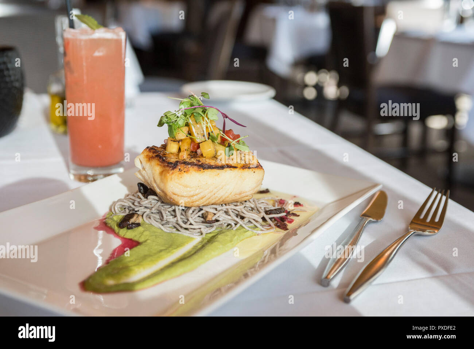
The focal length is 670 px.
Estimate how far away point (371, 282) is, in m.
0.49
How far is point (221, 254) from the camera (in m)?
0.53
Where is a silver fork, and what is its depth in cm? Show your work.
Pixel: (394, 247)
Edge pixels: (344, 299), (448, 195)
Size in the image = sqrt((448 - 344)^2 + (299 - 195)^2) = 147 px
Physical size ≈ 11.8 cm
Depth = focal length * physical size / size in the image = 670 * 11.8 / 147 = 53.8 cm
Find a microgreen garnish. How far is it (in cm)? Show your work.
Pixel: (199, 118)
Edge pixels: (167, 111), (247, 136)
Size in the image = sqrt((247 - 167)^2 + (136 - 111)^2) = 84 px
Physical size ≈ 7.7 cm
Depth = focal length * physical size / size in the image = 670 * 7.7 / 84 = 61.4 cm
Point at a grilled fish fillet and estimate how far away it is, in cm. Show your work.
Pixel: (197, 178)
Edge pixels: (136, 172), (260, 185)
Size in the image = sqrt((260 - 136)^2 + (185 - 172)^2) = 125 px
Physical size ≈ 11.0 cm
Depth = focal length * physical size / size in the image = 670 * 11.0 / 125 = 59.0 cm
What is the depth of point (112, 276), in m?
0.49
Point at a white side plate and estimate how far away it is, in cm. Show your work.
Pixel: (230, 90)
Edge pixels: (181, 88), (275, 92)
Size in the image = sqrt((275 - 181)^2 + (92 - 88)^2) = 94 px
Physical size ≈ 15.0 cm
Depth = focal length * physical size / size in the image = 670 * 15.0 / 94 = 106.9 cm
